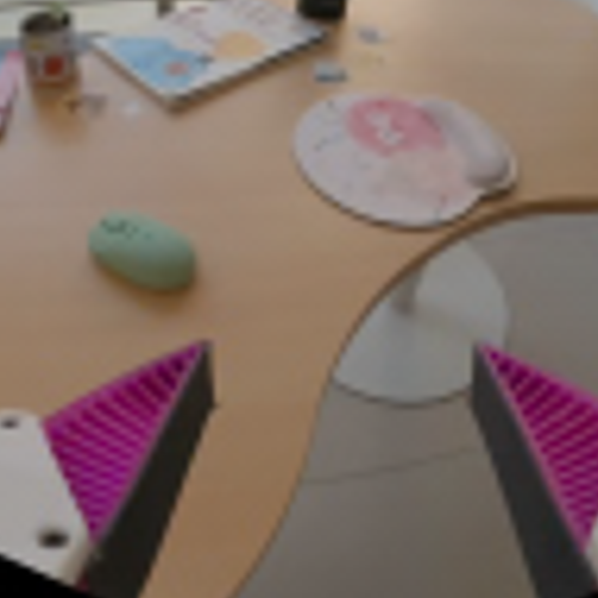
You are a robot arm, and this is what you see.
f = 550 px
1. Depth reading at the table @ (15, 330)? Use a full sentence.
Relative to the camera, the table @ (15, 330) sits at a depth of 414mm.
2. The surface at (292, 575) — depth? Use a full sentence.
From where the picture was taken, the surface at (292, 575) is about 1035mm away.
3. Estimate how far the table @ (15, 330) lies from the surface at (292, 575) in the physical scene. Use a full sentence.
The actual distance between the surface at (292, 575) and the table @ (15, 330) is close to 854mm.
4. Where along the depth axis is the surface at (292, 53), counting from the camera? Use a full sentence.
Seen from the camera, the surface at (292, 53) lies at a depth of 701mm.
